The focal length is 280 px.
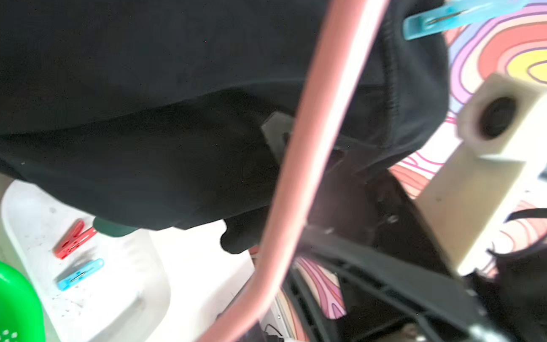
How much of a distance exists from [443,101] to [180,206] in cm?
21.2

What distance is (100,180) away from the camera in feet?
0.763

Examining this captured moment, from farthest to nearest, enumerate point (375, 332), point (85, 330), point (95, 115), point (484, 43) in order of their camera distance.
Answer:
1. point (484, 43)
2. point (85, 330)
3. point (95, 115)
4. point (375, 332)

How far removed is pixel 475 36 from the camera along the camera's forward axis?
22.03 inches

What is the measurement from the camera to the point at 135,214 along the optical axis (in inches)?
9.46

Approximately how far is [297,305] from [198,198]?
5.00 inches

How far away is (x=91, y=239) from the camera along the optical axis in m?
0.374

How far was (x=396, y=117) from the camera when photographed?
0.214 metres

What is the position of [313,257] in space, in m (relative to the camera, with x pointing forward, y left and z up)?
(0.123, -0.016, -0.034)

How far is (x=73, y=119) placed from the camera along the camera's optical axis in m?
0.221

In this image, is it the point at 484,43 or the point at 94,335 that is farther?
the point at 484,43

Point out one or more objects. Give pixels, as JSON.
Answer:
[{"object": "bare pink hanger", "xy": [320, 119]}]

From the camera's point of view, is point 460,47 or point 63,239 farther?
point 460,47

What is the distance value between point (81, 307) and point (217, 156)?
294 millimetres

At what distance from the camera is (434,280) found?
0.411 feet

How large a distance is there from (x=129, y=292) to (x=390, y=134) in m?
0.409

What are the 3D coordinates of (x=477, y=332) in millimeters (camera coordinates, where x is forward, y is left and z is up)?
(118, -74, -56)

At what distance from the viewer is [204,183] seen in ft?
0.767
